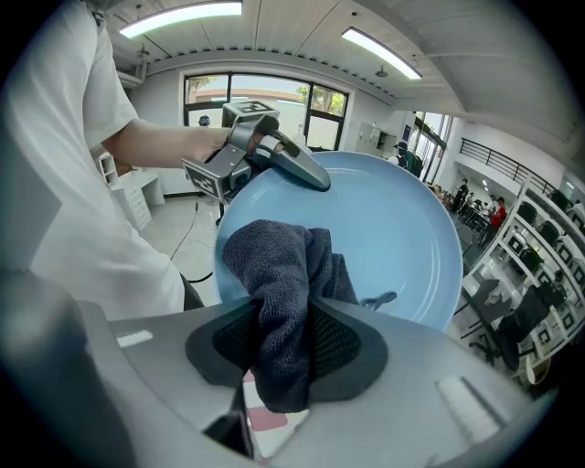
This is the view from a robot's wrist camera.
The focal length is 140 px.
### How much distance lies between pixel (335, 129) and the blue plate at (402, 228), point to point? (Unit: m) No need to be exact. Leave out the unit.
3.7

### How much distance lies between pixel (404, 174) and the dark grey cloth at (274, 283), point to point? (Unit: m) No need to be exact. Leave out the unit.
0.2

### How much distance lies between pixel (313, 139) and pixel (372, 214), point to point? (Unit: m) No need to be exact. Leave out the unit.
3.4

### How much distance lies between pixel (388, 152) and pixel (304, 124), point to point? (Unit: m) No need to be exact. Leave out the unit.
2.1

### Compare the depth of the dark grey cloth at (274, 283) and the blue plate at (402, 228). Which is farther?
blue plate

### If I'm looking through this camera, how far away is pixel (335, 129)? (Unit: m) No need to be exact. Leave out the unit.
2.8

### Depth to pixel (304, 124), please. (Unit: m) No need to be exact. Leave out the unit.
2.6

### Pixel (388, 152) or pixel (372, 214): which one is nearer the camera?
pixel (372, 214)

